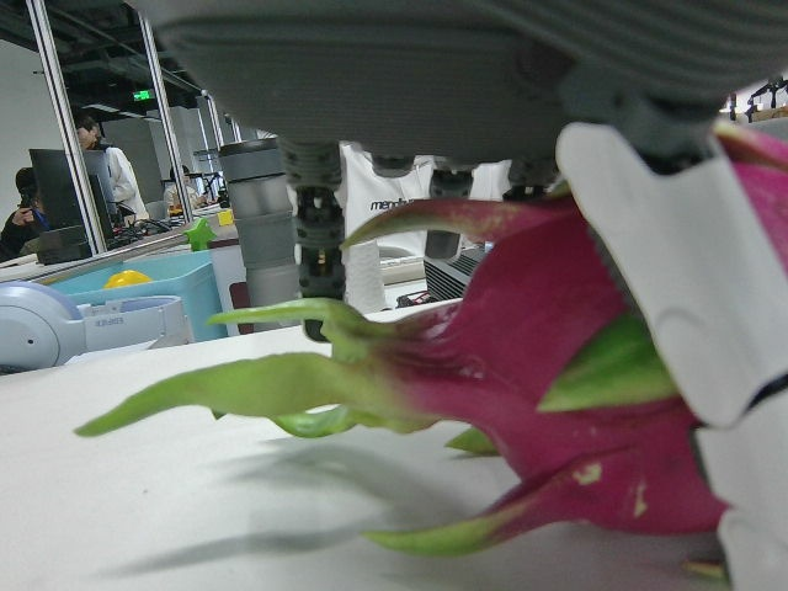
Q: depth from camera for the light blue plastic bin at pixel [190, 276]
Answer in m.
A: 0.620 m
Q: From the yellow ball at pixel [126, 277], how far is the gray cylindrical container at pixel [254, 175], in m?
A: 0.270 m
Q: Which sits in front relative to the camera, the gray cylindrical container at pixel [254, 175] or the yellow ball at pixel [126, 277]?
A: the gray cylindrical container
